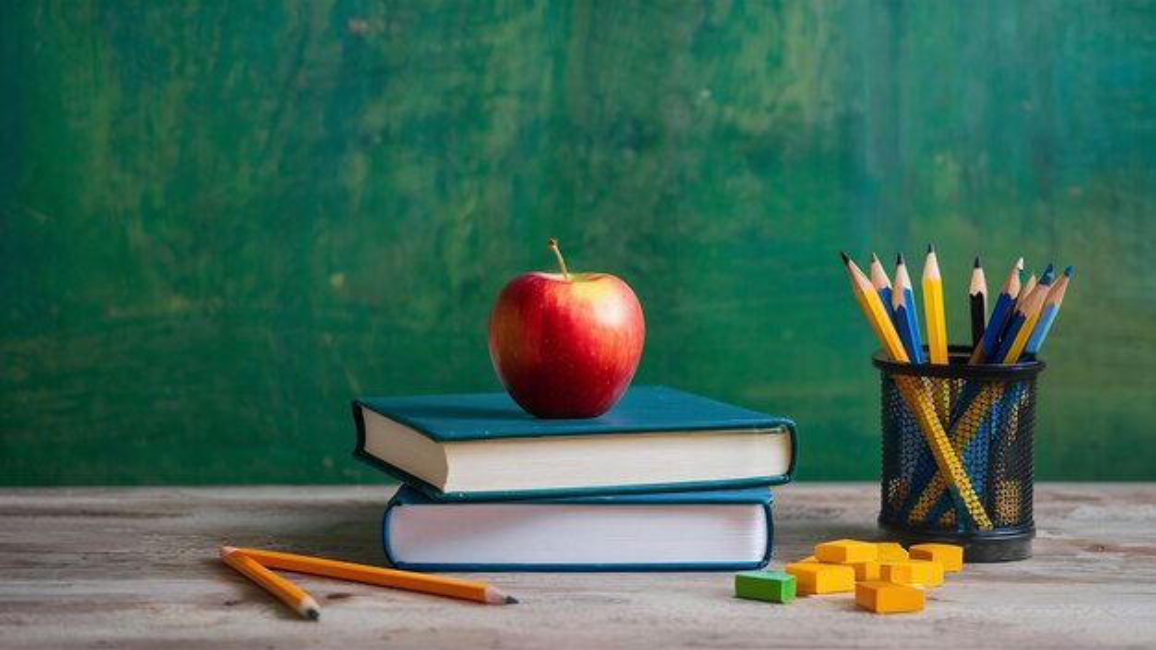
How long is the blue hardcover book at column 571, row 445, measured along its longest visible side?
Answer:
approximately 21.0 centimeters
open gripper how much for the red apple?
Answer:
approximately 7.8 centimeters
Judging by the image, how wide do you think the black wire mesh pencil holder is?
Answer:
approximately 7.4 centimeters
